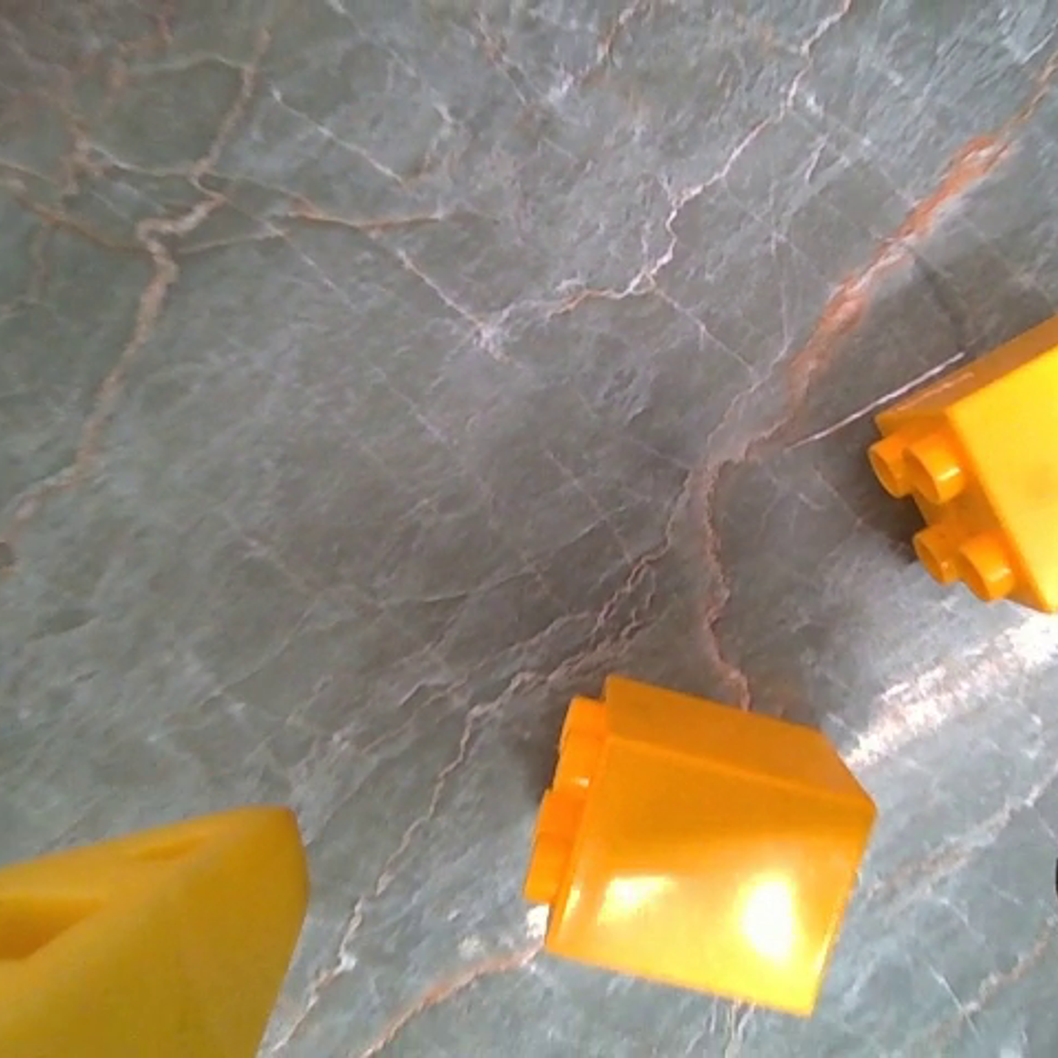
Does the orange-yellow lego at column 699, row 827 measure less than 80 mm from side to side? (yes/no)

Yes

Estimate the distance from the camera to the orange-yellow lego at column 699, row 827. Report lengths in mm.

115

